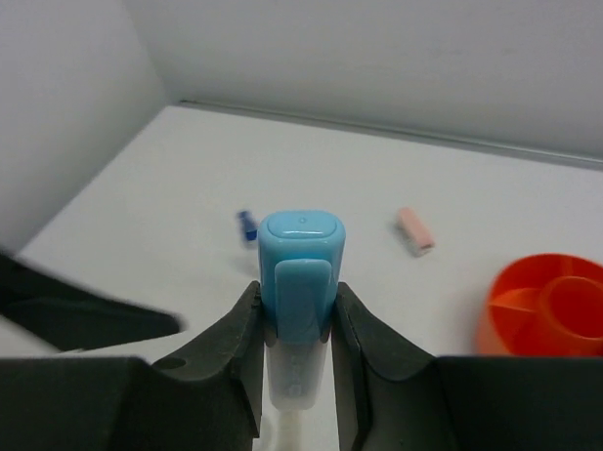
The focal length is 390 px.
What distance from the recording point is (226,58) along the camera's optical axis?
81.4 centimetres

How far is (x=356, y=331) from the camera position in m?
0.093

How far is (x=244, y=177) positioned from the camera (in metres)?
0.686

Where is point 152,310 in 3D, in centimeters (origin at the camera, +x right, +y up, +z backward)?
(-8.0, -4.6, -20.7)

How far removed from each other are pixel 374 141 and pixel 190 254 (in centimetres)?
37.5

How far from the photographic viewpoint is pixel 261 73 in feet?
2.635

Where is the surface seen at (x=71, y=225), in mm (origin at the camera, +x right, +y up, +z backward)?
(-409, 1, -680)

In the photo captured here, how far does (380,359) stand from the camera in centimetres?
7.5

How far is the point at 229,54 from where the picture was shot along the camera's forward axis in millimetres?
804

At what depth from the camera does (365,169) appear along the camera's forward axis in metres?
0.649

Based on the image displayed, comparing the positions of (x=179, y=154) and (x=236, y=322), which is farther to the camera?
(x=179, y=154)

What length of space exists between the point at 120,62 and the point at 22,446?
38.52 inches

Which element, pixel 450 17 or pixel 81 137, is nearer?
pixel 450 17

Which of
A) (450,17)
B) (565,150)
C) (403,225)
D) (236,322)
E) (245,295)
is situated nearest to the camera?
(236,322)

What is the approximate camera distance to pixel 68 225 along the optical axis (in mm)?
682

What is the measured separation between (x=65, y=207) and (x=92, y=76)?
0.950 feet

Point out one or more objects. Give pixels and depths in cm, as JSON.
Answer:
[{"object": "orange tub", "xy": [547, 310], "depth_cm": 33.5}, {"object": "light blue tube", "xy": [300, 250], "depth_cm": 10.4}]

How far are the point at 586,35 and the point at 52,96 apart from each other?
892mm
